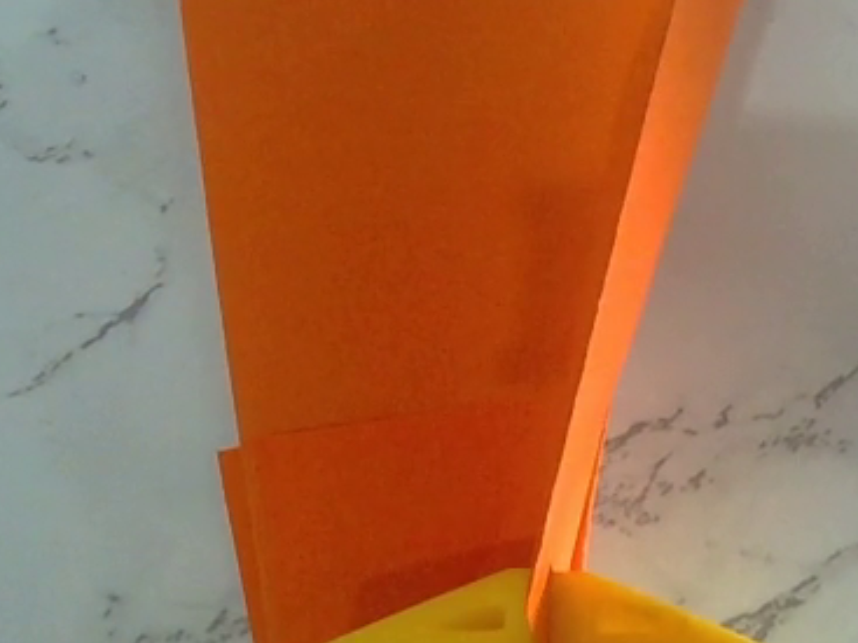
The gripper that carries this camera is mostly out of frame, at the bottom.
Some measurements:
1. Check whether the end effector's approach axis comes within 1.6cm of the paper seen at (424,206). True or false?
false
